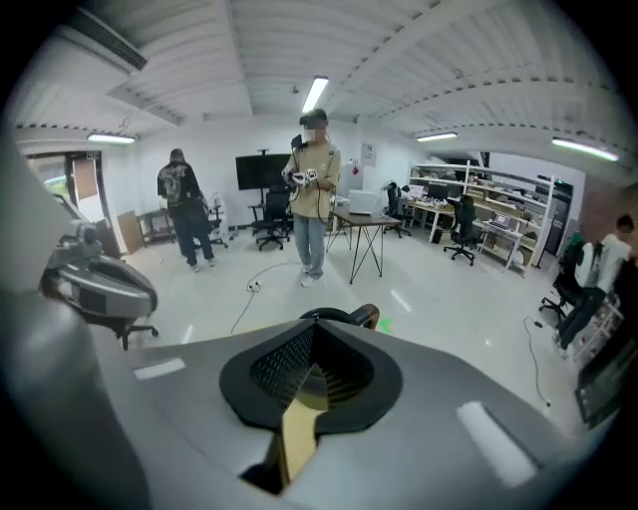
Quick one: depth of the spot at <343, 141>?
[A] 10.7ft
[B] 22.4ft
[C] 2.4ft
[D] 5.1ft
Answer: [A] 10.7ft
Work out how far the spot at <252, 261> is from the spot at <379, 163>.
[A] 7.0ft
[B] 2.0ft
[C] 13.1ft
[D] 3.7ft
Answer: [C] 13.1ft
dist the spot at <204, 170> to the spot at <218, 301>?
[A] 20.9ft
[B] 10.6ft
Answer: [B] 10.6ft
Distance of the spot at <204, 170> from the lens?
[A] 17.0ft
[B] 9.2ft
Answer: [B] 9.2ft
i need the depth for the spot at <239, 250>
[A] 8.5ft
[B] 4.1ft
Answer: [A] 8.5ft
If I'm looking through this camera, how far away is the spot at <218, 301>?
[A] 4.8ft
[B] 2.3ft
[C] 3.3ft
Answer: [A] 4.8ft
